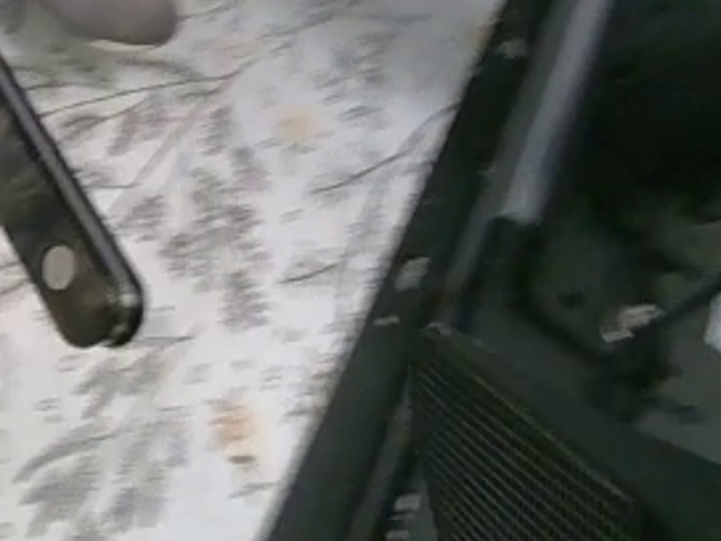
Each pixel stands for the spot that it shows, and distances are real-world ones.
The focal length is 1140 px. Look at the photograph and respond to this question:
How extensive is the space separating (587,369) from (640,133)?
8.3 cm

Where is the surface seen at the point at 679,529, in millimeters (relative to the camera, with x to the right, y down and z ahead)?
(21, 18, 87)

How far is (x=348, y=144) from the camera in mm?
370

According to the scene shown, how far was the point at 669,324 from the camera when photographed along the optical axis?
40.3 cm

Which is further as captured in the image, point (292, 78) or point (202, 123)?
point (292, 78)

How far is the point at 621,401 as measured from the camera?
0.386 metres

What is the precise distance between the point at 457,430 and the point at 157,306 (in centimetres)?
19.3

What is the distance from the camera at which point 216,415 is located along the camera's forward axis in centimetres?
31.5

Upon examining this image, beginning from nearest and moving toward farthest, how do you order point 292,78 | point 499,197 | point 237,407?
point 237,407 < point 292,78 < point 499,197

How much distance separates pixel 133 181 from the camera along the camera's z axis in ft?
1.061

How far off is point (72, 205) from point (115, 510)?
15.6cm

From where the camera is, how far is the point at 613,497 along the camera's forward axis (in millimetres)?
95

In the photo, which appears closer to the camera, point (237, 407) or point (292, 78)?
point (237, 407)

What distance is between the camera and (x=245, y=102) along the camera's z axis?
35.3 cm

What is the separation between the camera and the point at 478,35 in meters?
0.417

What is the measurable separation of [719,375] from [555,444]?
324mm

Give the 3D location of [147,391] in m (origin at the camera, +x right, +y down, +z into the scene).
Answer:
(-0.058, 0.032, 0.305)

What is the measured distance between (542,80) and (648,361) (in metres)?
0.105

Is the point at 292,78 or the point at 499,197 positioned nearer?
the point at 292,78

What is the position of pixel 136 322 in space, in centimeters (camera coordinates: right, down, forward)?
(-3.0, 0.7, 15.0)

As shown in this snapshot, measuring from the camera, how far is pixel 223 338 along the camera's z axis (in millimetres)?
323

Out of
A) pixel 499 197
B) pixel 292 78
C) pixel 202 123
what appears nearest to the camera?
pixel 202 123

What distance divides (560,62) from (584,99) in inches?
0.69
